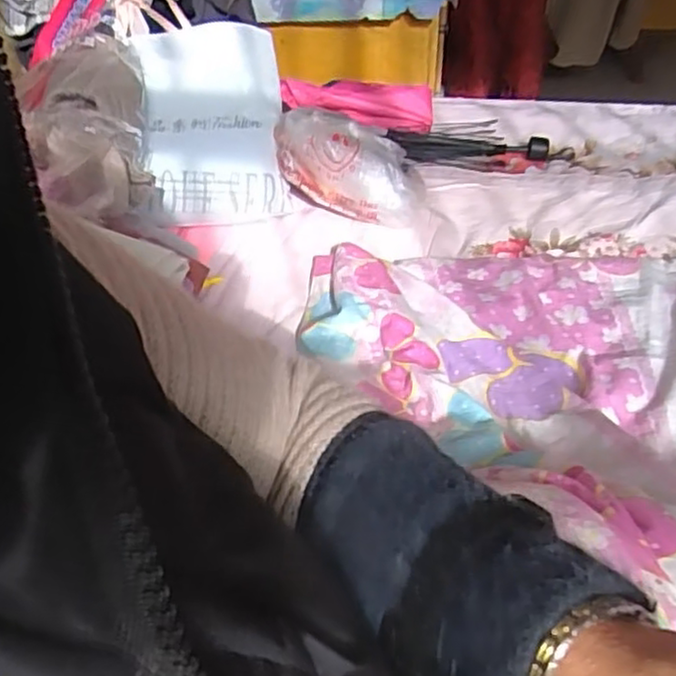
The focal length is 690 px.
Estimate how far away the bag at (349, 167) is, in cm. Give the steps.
Opposite edges: (274, 128), (423, 202)
Actual size ~ 23.4 cm
Apparent size = sqrt((423 - 274)**2 + (202 - 128)**2) = 166 px
Depth = focal length * actual size / apparent size = 690 * 23.4 / 166 = 97.3 cm
